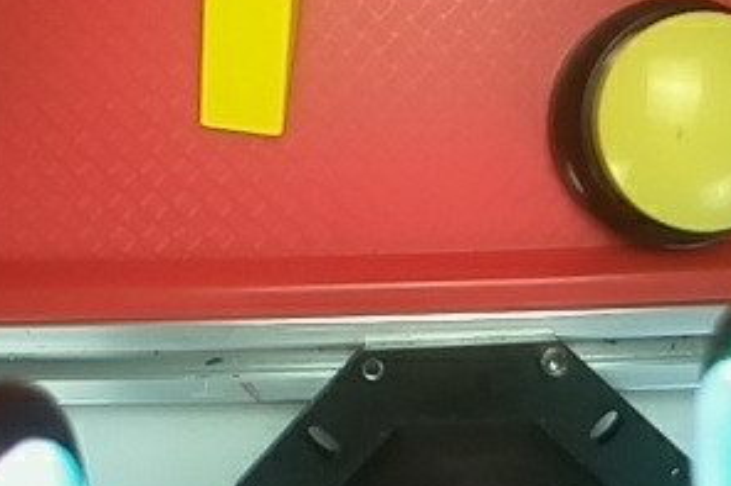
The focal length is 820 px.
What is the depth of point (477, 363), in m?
0.272
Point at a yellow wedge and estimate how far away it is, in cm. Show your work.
Position in the image: (253, 38)
Edge pixels: (203, 37), (292, 44)
Size in the image = √((292 − 203)² + (44 − 37)²) = 89 px
Physical size ≈ 3.0 cm
Distance = focal length × physical size / size in the image = 820 × 3.0 / 89 = 27.6 cm
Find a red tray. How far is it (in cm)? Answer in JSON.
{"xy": [416, 247], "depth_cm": 28.3}
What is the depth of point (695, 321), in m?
0.279
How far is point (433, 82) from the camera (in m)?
0.285
